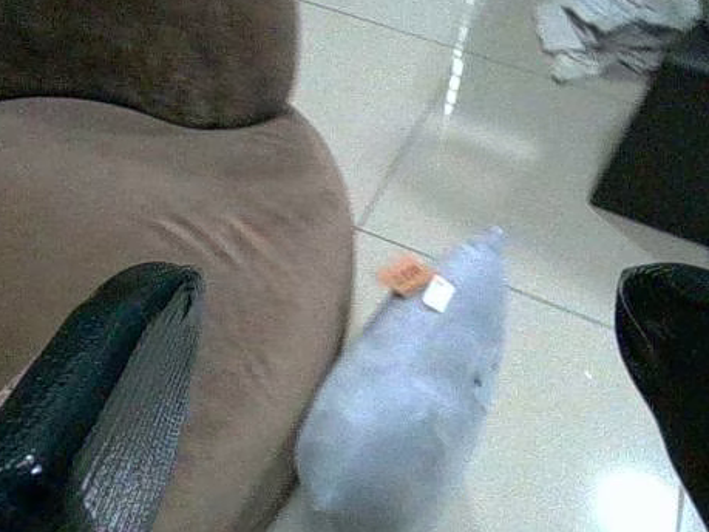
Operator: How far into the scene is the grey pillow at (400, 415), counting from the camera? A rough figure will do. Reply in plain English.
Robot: The grey pillow at (400, 415) is at a depth of 47cm.
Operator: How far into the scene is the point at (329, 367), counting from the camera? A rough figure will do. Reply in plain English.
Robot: The point at (329, 367) is at a depth of 54cm.
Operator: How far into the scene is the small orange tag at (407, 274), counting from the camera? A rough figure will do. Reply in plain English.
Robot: The small orange tag at (407, 274) is at a depth of 53cm.
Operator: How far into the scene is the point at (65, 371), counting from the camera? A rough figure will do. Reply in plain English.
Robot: The point at (65, 371) is at a depth of 7cm.
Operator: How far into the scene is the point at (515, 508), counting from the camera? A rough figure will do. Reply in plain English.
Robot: The point at (515, 508) is at a depth of 78cm.
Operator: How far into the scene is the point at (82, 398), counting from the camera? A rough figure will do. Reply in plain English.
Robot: The point at (82, 398) is at a depth of 6cm.
